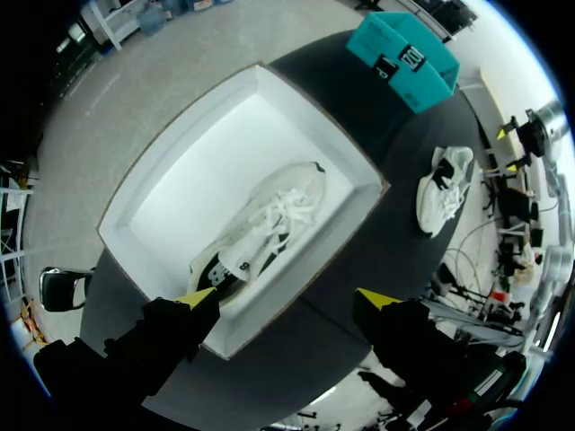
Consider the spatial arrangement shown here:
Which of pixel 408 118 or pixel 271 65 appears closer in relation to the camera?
pixel 271 65

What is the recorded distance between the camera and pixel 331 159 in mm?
344

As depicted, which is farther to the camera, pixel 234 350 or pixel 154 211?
pixel 154 211

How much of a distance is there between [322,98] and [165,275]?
473mm

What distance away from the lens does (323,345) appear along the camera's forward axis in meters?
0.37

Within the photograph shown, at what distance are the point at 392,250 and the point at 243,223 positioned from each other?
339 millimetres

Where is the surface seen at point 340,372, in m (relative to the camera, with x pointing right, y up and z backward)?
(0.144, -0.418, -0.382)

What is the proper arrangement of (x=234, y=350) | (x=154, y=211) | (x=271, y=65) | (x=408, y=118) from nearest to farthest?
(x=234, y=350) < (x=154, y=211) < (x=271, y=65) < (x=408, y=118)

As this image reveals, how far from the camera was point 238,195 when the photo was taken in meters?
0.32

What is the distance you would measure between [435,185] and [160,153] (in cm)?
56.9

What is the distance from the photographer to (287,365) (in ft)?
1.15

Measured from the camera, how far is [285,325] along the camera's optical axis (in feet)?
1.14

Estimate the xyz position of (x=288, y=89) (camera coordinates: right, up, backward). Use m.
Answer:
(0.002, 0.202, -0.243)

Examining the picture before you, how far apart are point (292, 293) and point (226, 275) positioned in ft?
0.36

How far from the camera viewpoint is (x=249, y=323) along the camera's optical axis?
0.873 ft

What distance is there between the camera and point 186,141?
0.28 metres

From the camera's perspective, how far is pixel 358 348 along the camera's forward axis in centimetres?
38.7

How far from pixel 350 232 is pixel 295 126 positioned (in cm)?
22.5

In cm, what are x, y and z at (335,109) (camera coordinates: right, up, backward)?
(10.3, 23.9, -35.0)

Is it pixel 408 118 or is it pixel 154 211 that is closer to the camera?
pixel 154 211

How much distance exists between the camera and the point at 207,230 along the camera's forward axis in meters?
0.31

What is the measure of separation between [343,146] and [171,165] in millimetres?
303

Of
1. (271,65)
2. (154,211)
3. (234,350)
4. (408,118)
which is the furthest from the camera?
(408,118)
